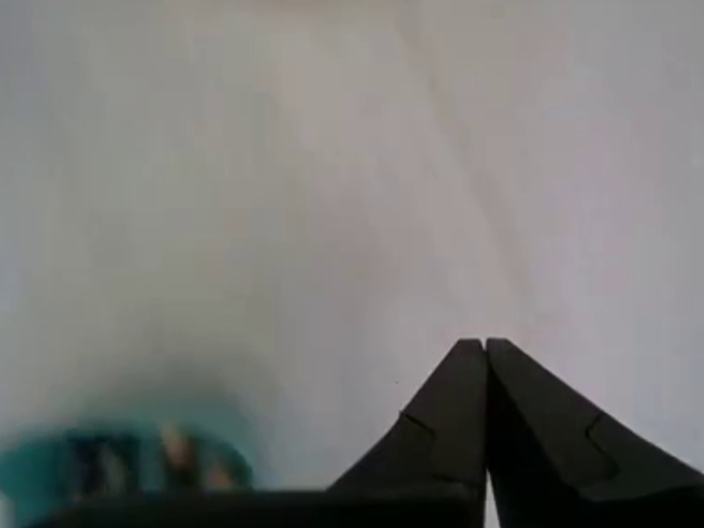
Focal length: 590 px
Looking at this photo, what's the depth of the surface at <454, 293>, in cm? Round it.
29 cm
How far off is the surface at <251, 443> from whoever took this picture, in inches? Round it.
11 in
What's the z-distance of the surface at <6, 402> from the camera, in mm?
287 mm
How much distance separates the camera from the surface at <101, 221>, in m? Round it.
0.28 m
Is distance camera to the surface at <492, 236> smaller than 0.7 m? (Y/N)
Y
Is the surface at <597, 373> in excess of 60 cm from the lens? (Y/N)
N
